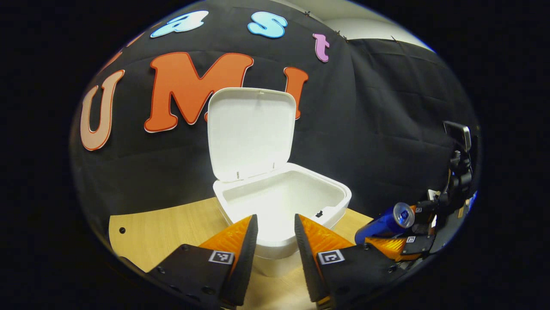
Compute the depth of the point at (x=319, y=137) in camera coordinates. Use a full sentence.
The scene depth at the point at (x=319, y=137) is 35.3 in.
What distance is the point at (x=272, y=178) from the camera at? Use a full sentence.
The point at (x=272, y=178) has a depth from the camera of 13.1 in.
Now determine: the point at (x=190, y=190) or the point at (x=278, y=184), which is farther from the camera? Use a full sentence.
Of the point at (x=190, y=190) and the point at (x=278, y=184), the camera is farther from the point at (x=190, y=190).
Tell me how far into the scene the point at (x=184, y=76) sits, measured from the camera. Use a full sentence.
The point at (x=184, y=76) has a depth from the camera of 12.3 in.
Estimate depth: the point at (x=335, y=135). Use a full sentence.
The point at (x=335, y=135) sits 32.2 in from the camera.
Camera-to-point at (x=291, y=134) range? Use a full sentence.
Relative to the camera, the point at (x=291, y=134) sits at a depth of 13.4 in.
